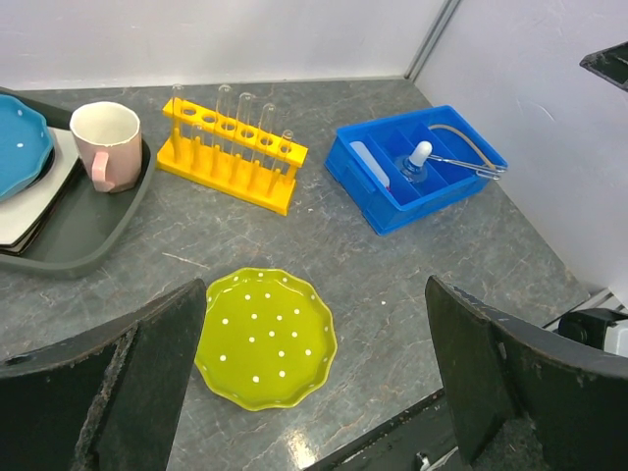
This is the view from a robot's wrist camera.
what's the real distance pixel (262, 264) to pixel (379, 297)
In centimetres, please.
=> 19.4 cm or so.
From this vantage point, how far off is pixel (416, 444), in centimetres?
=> Depth: 50.5 cm.
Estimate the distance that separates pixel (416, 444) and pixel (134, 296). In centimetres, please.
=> About 41.9 cm, straight-line.
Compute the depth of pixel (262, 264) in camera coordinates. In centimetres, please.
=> 58.9 cm.
